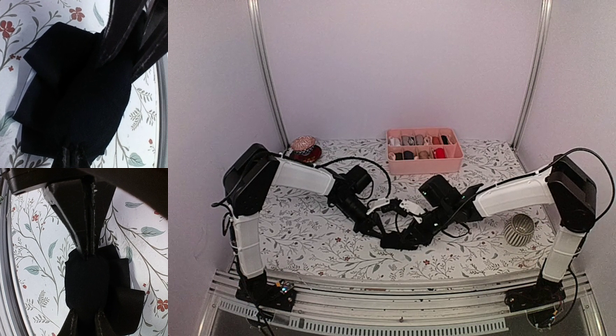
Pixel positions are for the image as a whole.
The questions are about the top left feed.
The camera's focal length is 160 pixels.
remaining fingertip advance to the black underwear located at (75, 101):
1 centimeter
the black underwear located at (75, 101) alignment move from the tool axis:
right: 0 centimeters, up: 3 centimeters
